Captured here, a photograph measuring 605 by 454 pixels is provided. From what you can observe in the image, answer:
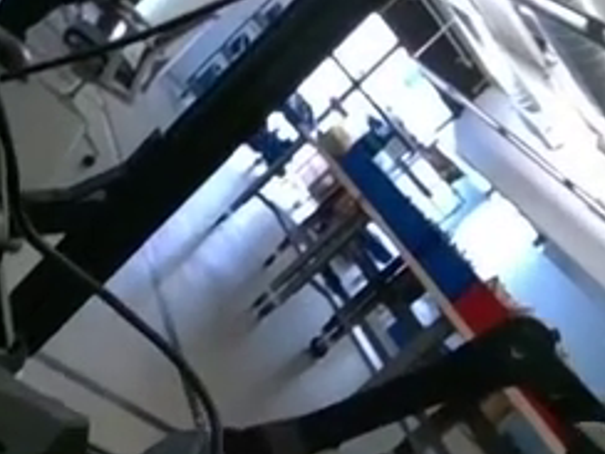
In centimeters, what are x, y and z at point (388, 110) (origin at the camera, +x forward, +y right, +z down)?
(506.9, 53.1, -70.7)

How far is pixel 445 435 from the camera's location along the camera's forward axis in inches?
149.04

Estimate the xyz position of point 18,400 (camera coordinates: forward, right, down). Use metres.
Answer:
(0.259, -0.093, 0.057)

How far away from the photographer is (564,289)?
16.365 feet

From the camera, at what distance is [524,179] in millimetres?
5155

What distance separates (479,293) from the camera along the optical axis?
11.536 feet

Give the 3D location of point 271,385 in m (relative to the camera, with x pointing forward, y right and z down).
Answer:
(3.883, -0.150, 0.781)

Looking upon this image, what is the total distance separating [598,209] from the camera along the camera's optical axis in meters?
5.088

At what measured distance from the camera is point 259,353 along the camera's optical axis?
408.9 cm

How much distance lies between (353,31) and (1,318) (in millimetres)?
321

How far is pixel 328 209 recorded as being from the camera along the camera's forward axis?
4.651 metres

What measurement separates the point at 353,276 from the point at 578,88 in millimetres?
1896

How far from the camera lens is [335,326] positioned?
4.442m

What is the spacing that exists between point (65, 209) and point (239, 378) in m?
3.170

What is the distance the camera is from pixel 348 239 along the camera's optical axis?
4500 millimetres

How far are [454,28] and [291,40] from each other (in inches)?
186.62
